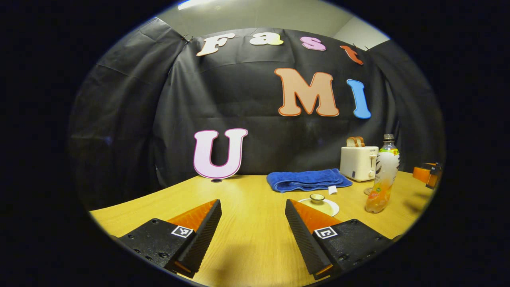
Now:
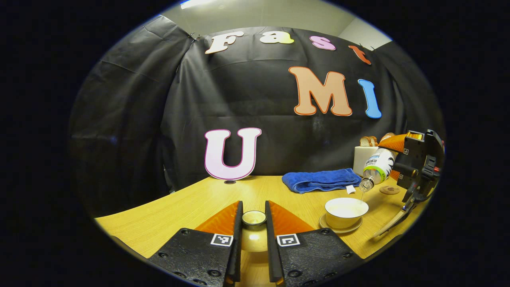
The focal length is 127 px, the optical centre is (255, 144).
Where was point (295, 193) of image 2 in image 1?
[276, 192]
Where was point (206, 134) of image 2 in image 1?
[195, 135]
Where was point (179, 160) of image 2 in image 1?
[170, 160]
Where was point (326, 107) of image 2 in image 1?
[311, 108]
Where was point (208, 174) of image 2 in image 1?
[196, 173]
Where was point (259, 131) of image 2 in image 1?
[245, 132]
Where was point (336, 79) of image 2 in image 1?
[324, 80]
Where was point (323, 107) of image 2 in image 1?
[308, 108]
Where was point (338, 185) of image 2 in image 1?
[321, 185]
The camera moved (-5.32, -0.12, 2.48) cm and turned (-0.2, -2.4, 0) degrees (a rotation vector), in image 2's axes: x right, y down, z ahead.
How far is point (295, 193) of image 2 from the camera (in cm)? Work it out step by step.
In image 1: (276, 192)
Lens distortion: too large to triangulate
Depth by eye ≈ 45.7 cm
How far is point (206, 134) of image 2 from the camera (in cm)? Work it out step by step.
In image 1: (195, 135)
Lens distortion: too large to triangulate
Depth by eye ≈ 75.7 cm
